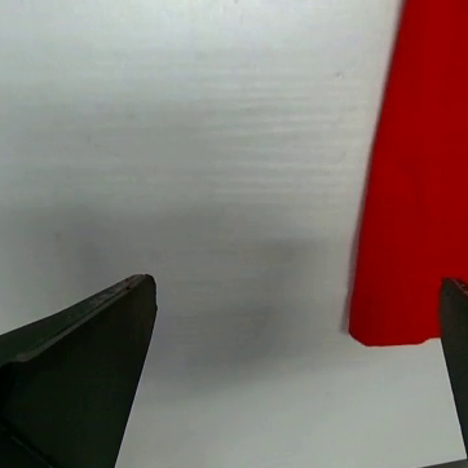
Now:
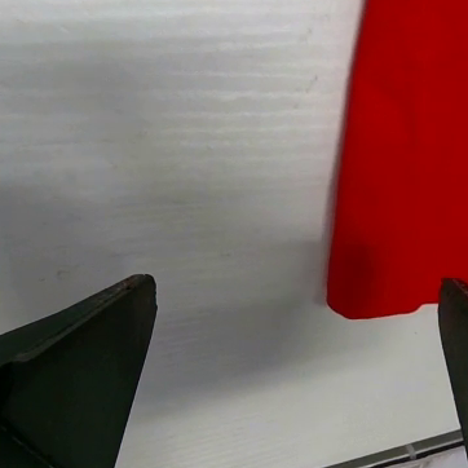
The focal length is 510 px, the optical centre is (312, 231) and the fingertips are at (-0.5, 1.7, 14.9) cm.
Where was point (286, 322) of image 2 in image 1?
[314, 346]
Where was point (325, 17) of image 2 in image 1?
[353, 107]
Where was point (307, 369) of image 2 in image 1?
[330, 389]
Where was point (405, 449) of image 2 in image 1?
out of view
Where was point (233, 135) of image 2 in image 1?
[277, 195]
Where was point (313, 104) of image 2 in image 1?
[342, 172]
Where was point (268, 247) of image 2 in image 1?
[301, 284]
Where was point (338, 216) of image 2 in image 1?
[359, 261]
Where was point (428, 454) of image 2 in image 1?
out of view
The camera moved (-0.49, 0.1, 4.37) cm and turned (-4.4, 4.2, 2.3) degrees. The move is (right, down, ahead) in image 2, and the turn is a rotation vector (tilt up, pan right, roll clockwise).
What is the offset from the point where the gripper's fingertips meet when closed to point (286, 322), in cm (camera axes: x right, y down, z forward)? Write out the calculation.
Same point in image 1: (314, 346)
Lens distortion: small, but the parallax is too slight for a reliable depth
Depth ≈ 20.7 cm
Right of the camera = (x - centre x) × depth / focal length = (286 - 312) × 20.7 / 510 = -1.1 cm
Down from the camera = (y - centre y) × depth / focal length = (322 - 231) × 20.7 / 510 = 3.7 cm
Offset = (right, down, depth) - fingertips = (-1.1, 3.7, 20.7) - (-0.5, 1.7, 14.9) = (-0.6, 2.0, 5.8) cm
Between the fingers? no
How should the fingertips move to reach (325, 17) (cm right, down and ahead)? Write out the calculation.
Same point in image 1: (353, 107)
Lens distortion: small
With the camera's turn undone = (353, 107) rotated by (4.4, -4.2, -2.3) degrees = (310, 64)
Disparity in y = 64 - 17 = 47 px
Pixels from centre = 64 - 231 = -167 px
Depth = (focal length × move down - pixels from centre × move ahead) / disparity = (510 × 0.1 - (-167) × 4.37) / 47 = (51 - (-729.79)) / 47 = 780.79 / 47 = 16.6 cm
Right of the camera = (x - centre x) × depth / focal length = (325 - 312) × 16.6 / 510 = 0.4 cm
Down from the camera = (y - centre y) × depth / focal length = (17 - 231) × 16.6 / 510 = -7.0 cm
Offset = (right, down, depth) - fingertips = (0.4, -7.0, 16.6) - (-0.5, 1.7, 14.9) = (0.9, -8.7, 1.7) cm
Between the fingers? no
